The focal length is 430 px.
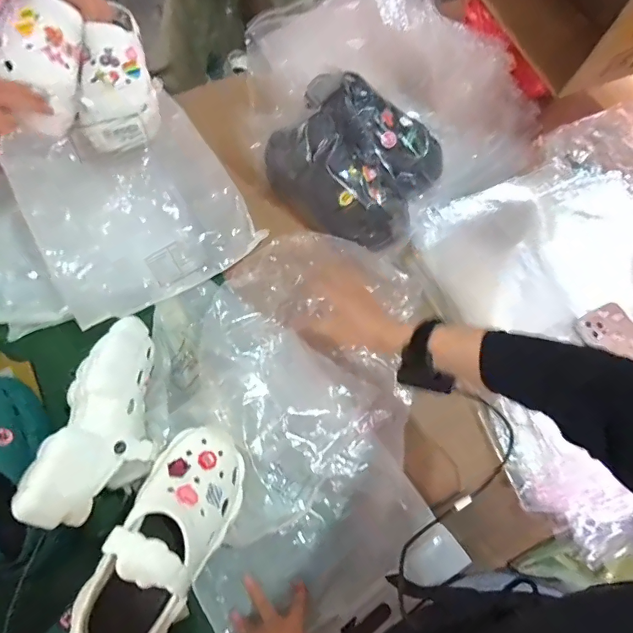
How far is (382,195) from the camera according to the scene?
66.4 centimetres

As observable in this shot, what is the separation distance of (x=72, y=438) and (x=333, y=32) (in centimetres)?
87.5

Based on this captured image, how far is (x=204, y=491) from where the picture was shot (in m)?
0.505

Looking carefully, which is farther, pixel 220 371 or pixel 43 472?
pixel 220 371

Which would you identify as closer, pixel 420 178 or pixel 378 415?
pixel 378 415

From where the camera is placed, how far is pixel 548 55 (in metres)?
0.867

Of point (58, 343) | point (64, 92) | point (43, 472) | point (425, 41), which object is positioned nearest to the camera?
point (43, 472)

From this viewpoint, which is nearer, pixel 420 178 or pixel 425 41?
pixel 420 178

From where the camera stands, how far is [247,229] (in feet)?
2.342

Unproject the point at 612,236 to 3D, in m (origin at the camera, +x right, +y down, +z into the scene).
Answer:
(0.465, -0.126, 0.679)

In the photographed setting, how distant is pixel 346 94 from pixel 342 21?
326 millimetres

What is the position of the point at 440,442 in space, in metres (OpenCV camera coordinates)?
(0.182, 0.187, 0.638)

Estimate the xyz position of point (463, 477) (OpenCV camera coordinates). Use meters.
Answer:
(0.213, 0.233, 0.624)

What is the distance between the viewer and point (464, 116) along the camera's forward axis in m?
0.773

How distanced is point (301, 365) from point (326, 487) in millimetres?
178

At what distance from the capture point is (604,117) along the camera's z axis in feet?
2.561

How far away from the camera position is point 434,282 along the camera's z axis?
27.65 inches

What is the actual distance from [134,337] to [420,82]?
26.93 inches

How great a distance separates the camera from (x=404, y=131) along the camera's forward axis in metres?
0.689

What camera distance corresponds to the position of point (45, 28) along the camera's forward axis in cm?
58.8

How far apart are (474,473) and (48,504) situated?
21.45 inches

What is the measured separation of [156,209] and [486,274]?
1.705ft

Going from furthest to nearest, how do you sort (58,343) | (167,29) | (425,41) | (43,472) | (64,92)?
(167,29) > (425,41) > (58,343) > (64,92) > (43,472)
